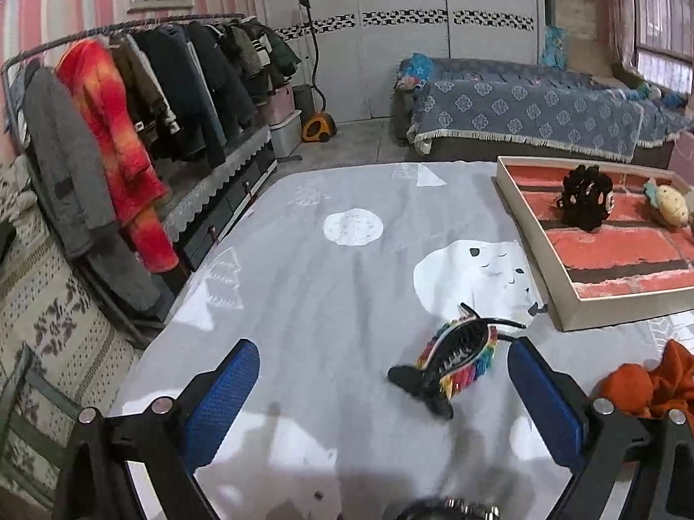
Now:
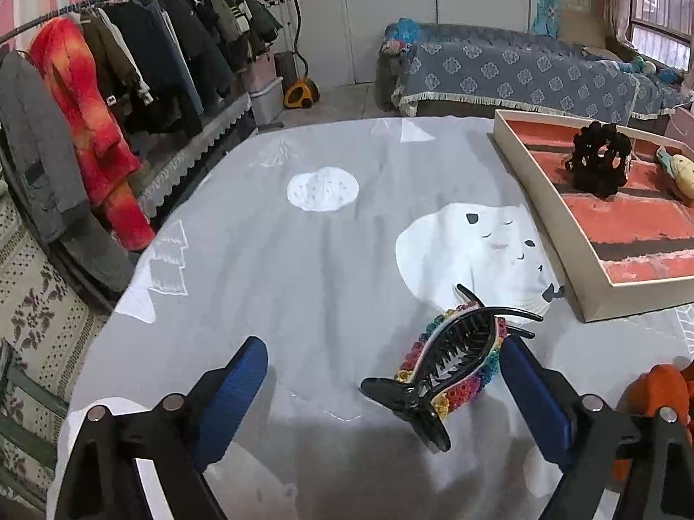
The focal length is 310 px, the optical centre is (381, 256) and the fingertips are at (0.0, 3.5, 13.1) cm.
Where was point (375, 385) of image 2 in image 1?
[398, 372]
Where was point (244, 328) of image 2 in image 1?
[292, 335]
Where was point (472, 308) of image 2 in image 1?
[471, 319]
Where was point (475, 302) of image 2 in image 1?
[473, 315]
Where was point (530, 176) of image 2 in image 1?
[523, 216]
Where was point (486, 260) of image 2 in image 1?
[484, 284]
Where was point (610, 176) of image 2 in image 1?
[595, 212]
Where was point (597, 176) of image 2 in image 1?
[583, 212]
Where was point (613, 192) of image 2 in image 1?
[598, 225]
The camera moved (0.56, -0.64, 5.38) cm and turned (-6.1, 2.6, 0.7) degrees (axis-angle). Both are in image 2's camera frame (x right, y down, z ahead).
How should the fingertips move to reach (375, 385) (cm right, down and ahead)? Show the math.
Match in image 1: (398, 372)
Lens distortion: small
Corrected for the turn = (398, 372) rotated by (6.1, -2.6, -0.7) degrees = (385, 335)
Shift in y = 335 − 385 = -50 px
Pixels from centre = 335 − 256 = 79 px
Depth = (focal length × move down − pixels from centre × move ahead) / shift = (310 × (-0.64) − 79 × 5.38) / (-50) = (-198.4 − 425.02) / (-50) = -623.42 / (-50) = 12.5 cm
Right of the camera ≈ -0.3 cm
Down from the camera ≈ 5.6 cm
Offset = (right, down, depth) − fingertips = (-0.3, 5.6, 12.5) − (0.0, 3.5, 13.1) = (-0.3, 2.1, -0.6) cm
Between the fingers? no
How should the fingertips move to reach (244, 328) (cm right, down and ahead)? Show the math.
Match in image 1: (292, 335)
Lens distortion: too large to triangulate
Depth ≈ 15.7 cm
Right of the camera ≈ -7.6 cm
Down from the camera ≈ 4.0 cm
Offset = (right, down, depth) − fingertips = (-7.6, 4.0, 15.7) − (0.0, 3.5, 13.1) = (-7.6, 0.5, 2.6) cm
Between the fingers? no
